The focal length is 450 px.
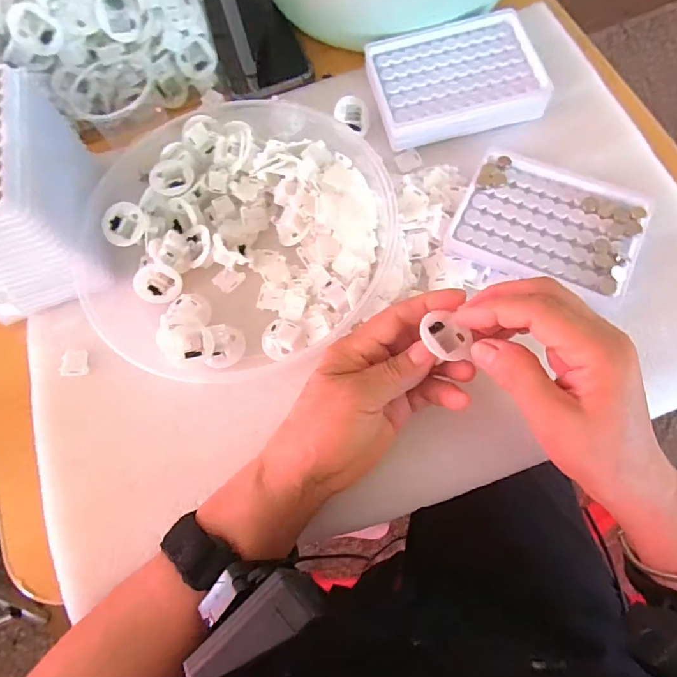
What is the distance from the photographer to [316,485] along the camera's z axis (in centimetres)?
26.4

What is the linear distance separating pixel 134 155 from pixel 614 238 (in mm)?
378

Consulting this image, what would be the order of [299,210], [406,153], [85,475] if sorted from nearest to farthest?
1. [85,475]
2. [299,210]
3. [406,153]

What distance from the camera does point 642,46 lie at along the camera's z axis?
137.3cm

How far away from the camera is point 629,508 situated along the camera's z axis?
22.2 cm

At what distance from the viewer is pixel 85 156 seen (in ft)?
1.249

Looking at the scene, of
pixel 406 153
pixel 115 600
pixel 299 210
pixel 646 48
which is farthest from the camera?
pixel 646 48

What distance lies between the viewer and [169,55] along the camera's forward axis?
1.341 ft

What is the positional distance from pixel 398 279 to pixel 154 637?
0.263 metres

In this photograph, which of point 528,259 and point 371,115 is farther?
point 371,115

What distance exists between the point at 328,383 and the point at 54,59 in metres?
0.348

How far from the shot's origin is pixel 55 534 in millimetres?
293

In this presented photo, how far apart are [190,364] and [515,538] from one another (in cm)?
31.0

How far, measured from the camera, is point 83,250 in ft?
1.111

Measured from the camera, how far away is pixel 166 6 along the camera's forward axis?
0.364 metres

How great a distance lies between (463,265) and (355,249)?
81 mm

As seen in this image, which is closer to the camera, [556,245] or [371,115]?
[556,245]

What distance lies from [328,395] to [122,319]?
0.178 m

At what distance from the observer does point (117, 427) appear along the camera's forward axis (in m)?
0.324

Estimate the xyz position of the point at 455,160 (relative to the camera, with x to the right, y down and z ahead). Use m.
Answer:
(0.098, -0.147, 0.382)

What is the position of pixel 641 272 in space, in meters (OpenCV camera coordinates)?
(0.215, -0.047, 0.316)

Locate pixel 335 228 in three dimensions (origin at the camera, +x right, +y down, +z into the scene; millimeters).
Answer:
(-2, -81, 341)

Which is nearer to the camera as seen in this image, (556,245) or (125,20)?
(556,245)
